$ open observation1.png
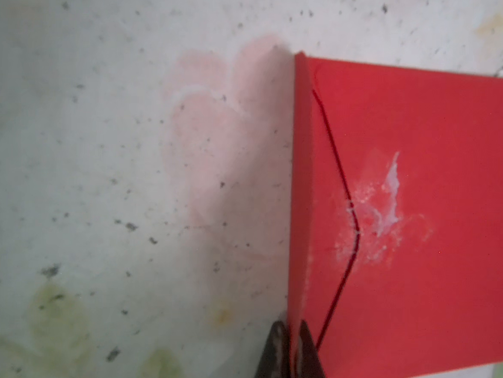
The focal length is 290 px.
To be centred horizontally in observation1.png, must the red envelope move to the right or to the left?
Left.

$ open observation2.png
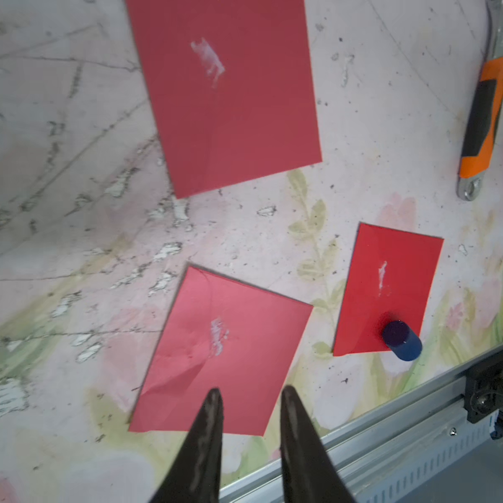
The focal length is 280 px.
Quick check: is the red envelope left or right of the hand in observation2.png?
Right.

